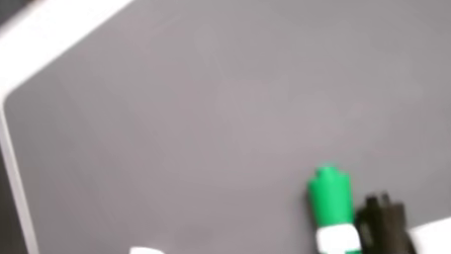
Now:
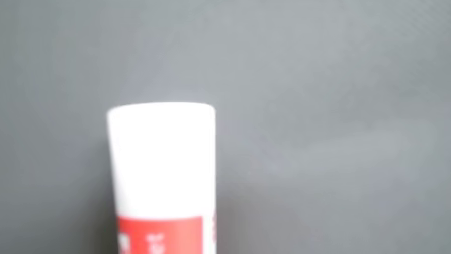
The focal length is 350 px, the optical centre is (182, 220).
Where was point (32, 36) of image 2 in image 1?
[109, 215]
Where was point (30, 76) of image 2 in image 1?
[108, 229]
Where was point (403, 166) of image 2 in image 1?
[245, 248]
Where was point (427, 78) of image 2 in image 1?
[245, 214]
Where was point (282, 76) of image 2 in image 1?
[194, 219]
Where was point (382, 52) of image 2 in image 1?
[228, 206]
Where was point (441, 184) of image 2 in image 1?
[261, 253]
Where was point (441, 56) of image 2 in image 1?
[249, 205]
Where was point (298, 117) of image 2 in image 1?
[202, 233]
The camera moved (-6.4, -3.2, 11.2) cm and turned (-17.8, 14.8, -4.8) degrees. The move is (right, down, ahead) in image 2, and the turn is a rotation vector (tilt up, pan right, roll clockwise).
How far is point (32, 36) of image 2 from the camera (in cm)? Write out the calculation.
Match in image 1: (109, 215)
Lens distortion: small
Corrected for the turn = (109, 215) rotated by (17.8, -14.8, 4.8) degrees = (4, 84)
Shift in y = 84 − 36 = 48 px
Pixels from centre = 84 − 220 = -136 px
Depth = (focal length × move down − pixels from centre × move ahead) / shift = (350 × (-3.2) − (-136) × 11.2) / 48 = (-1120 − (-1523.2)) / 48 = 403.2 / 48 = 8.4 cm
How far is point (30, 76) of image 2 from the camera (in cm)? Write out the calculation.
Match in image 1: (108, 229)
Lens distortion: small
Corrected for the turn = (108, 229) rotated by (17.8, -14.8, 4.8) degrees = (3, 101)
Shift in x = 3 − 30 = -27 px
Pixels from centre = 3 − 182 = -179 px
Depth = (focal length × move right − pixels from centre × move ahead) / shift = (350 × (-6.4) − (-179) × 11.2) / (-27) = (-2240 − (-2004.8)) / (-27) = -235.2 / (-27) = 8.7 cm
